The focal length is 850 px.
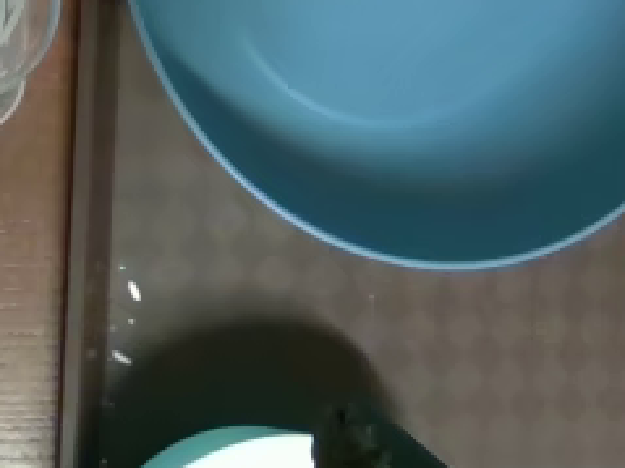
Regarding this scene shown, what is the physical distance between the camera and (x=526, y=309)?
33.0 cm

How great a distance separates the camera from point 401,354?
31.1 cm

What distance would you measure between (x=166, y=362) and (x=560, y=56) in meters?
0.17

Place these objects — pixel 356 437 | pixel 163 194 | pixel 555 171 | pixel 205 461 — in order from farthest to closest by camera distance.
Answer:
pixel 555 171 → pixel 163 194 → pixel 205 461 → pixel 356 437

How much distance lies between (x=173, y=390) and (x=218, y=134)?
8.6 centimetres

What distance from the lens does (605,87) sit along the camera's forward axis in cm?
30.8

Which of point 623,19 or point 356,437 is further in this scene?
point 623,19

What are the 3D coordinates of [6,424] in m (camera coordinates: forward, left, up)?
(0.261, 0.096, -0.061)

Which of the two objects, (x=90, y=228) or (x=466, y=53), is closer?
(x=90, y=228)

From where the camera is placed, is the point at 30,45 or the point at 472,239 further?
the point at 472,239

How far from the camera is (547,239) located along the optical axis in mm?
275

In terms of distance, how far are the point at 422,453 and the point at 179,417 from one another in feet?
0.69

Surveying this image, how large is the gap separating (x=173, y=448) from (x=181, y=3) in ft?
0.46

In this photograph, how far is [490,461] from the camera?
329 millimetres

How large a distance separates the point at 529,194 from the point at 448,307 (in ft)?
0.17

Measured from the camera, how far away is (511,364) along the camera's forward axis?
32.9 cm

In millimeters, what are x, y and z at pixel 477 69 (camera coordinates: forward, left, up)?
(313, -56, 58)

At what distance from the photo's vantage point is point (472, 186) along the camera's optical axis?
0.980 ft

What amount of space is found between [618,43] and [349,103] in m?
0.09

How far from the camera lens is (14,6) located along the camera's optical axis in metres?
0.25

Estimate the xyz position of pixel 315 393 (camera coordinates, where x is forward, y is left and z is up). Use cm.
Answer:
(30.0, 0.1, -5.3)

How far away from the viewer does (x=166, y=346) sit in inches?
10.91

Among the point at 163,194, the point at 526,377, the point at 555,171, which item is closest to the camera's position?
the point at 163,194
